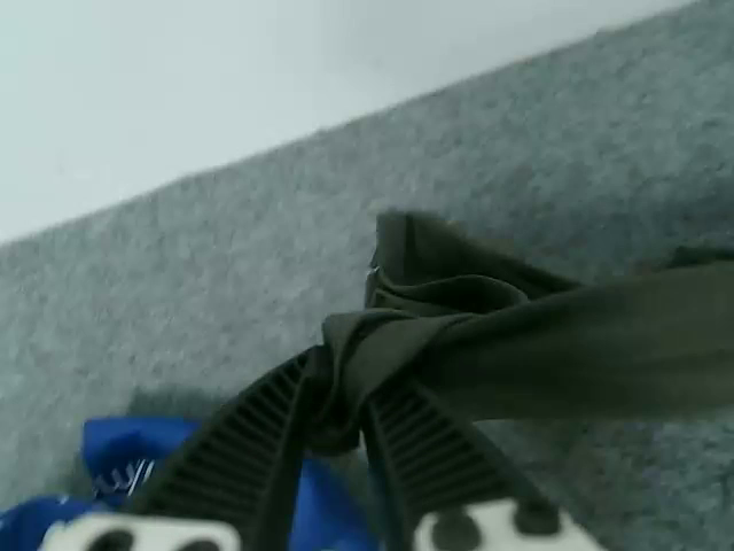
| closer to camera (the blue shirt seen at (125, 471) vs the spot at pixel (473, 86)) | The blue shirt seen at (125, 471) |
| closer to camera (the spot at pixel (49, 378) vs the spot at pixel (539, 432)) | The spot at pixel (539, 432) |
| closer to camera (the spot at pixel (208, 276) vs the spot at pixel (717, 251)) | The spot at pixel (717, 251) |
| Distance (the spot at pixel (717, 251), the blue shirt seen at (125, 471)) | 14.3 inches |
